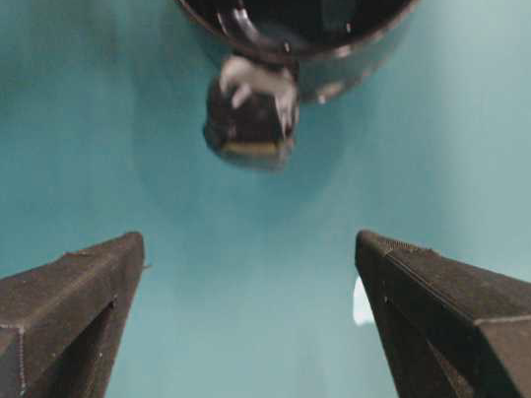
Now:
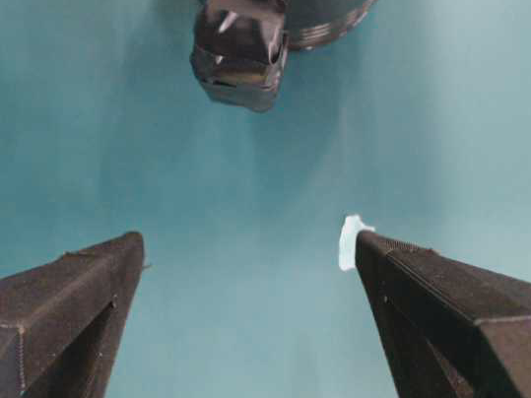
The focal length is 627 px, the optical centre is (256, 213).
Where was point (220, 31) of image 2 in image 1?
[233, 105]
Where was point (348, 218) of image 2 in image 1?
hidden
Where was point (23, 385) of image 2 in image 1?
on the gripper
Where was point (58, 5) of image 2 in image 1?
[70, 56]
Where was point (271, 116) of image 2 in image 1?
[284, 168]
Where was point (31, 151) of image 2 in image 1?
[43, 203]
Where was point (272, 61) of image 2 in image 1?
[285, 134]
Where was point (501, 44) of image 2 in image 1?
[518, 95]
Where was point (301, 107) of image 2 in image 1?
[315, 159]
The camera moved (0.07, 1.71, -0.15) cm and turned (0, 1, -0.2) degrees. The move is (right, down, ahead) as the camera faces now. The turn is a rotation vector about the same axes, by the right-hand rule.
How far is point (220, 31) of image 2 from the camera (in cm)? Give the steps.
In image 1: (233, 105)
Lens distortion: small
With the camera's turn undone = (233, 105) rotated by (0, -1, 0.2) degrees = (222, 105)
Parallax in y = 105 - 31 = 74 px
Pixels from centre = 105 - 213 = -108 px
Depth = (focal length * move down - pixels from centre * move ahead) / parallax = (627 * 1.71 - (-108) * (-0.15)) / 74 = (1072.17 - 16.2) / 74 = 1055.97 / 74 = 14.3 cm
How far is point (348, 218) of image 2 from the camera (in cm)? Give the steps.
In image 1: hidden, so can't triangulate
Estimated depth ~ 20.4 cm
